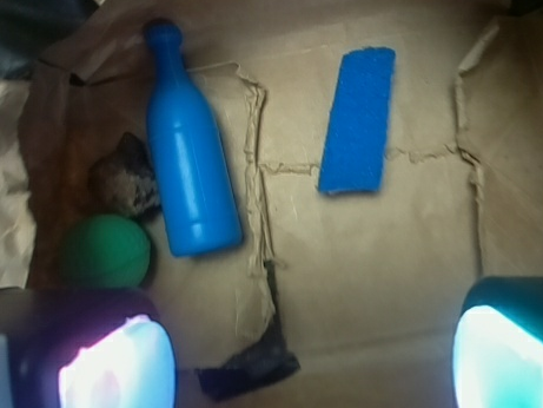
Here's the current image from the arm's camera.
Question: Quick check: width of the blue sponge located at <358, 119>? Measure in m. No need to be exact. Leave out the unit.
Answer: 0.03

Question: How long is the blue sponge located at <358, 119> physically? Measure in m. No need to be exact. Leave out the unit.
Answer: 0.07

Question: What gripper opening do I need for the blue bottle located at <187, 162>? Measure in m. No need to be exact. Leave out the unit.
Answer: 0.03

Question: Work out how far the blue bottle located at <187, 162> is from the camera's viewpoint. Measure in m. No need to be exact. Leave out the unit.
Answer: 0.17

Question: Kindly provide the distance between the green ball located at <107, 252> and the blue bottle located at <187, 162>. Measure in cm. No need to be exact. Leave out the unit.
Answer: 5

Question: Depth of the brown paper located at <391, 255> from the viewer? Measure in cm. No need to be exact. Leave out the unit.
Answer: 19

